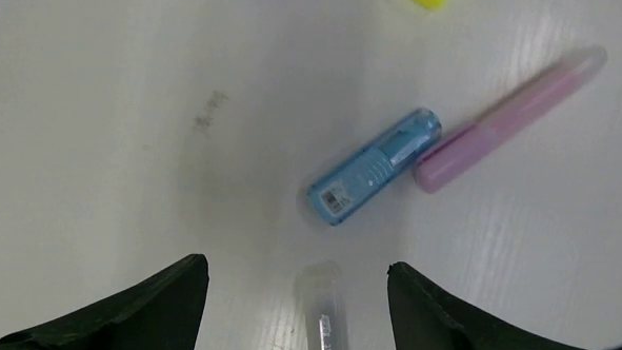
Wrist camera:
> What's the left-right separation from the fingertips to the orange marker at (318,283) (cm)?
Laterally, the orange marker at (318,283) lies away from the gripper tips by 0.9 cm to the right.
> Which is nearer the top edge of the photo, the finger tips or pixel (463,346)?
The finger tips are closer to the top edge than pixel (463,346).
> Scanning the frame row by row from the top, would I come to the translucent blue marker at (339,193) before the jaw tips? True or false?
True.
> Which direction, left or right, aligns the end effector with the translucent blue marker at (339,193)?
In the photo, the translucent blue marker at (339,193) is found to the right of the gripper.
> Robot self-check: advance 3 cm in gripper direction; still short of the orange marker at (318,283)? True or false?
True.
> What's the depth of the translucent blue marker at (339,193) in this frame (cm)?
From where the picture was taken, the translucent blue marker at (339,193) is about 22.6 cm away.
